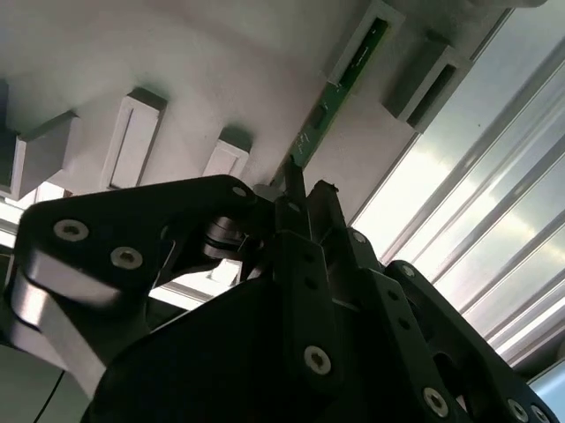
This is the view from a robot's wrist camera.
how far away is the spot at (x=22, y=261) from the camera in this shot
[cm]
~6.8 cm.
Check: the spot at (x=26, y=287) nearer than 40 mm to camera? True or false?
False.
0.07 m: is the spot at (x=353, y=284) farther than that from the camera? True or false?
True.
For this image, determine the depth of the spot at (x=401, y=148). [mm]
~191 mm.
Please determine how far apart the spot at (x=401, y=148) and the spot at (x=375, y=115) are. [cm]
~2.6 cm.
